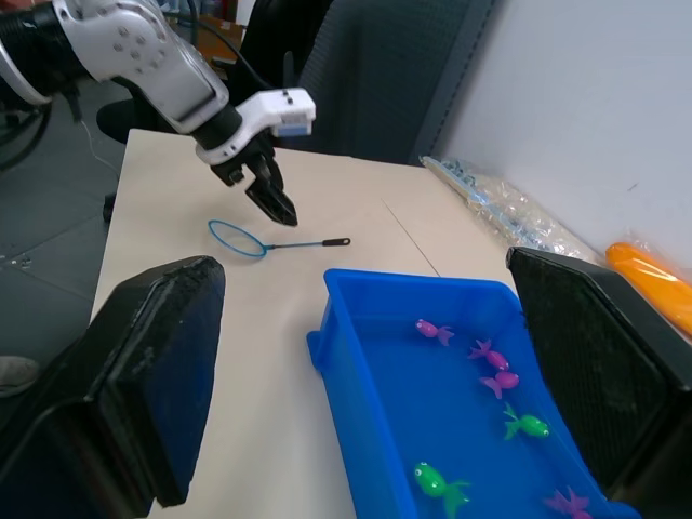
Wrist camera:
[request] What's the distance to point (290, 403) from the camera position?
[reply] It's about 0.310 metres away.
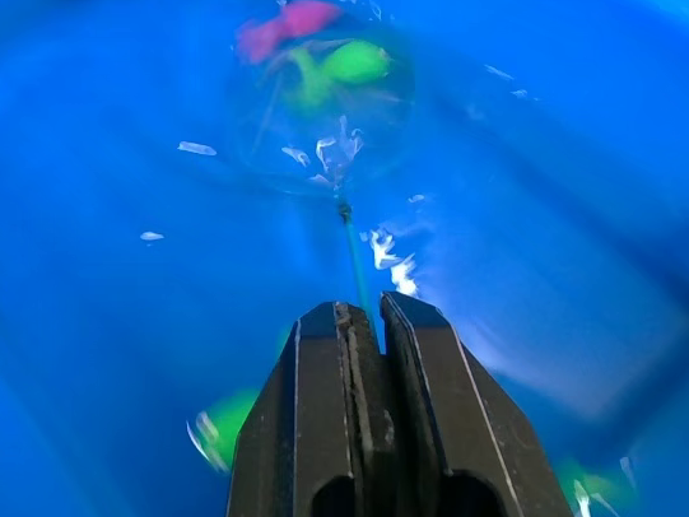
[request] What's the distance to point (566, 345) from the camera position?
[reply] It's about 0.133 metres away.
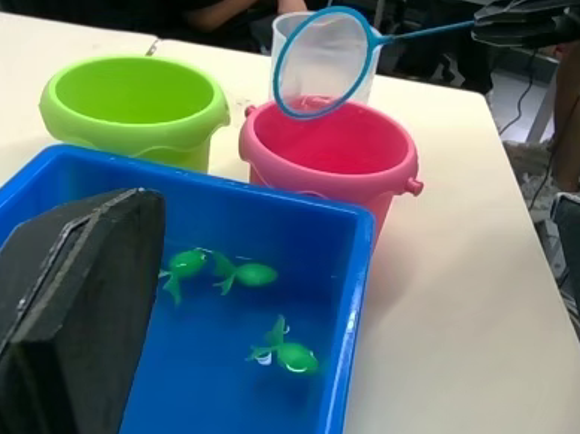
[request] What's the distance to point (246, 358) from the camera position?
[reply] It's about 0.312 metres away.
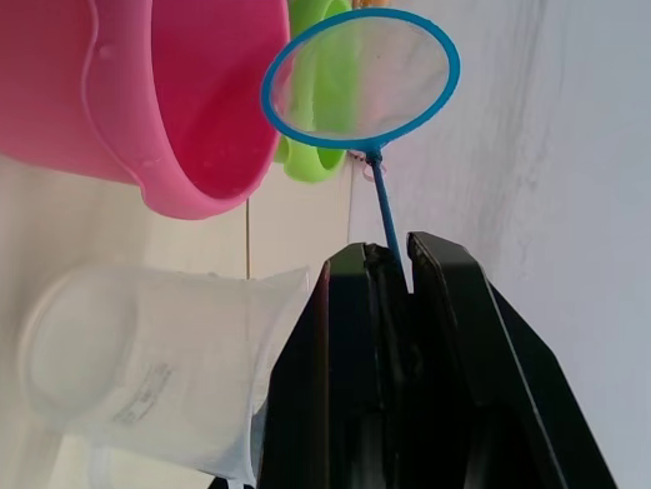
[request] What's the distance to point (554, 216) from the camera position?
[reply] It's about 0.706 metres away.
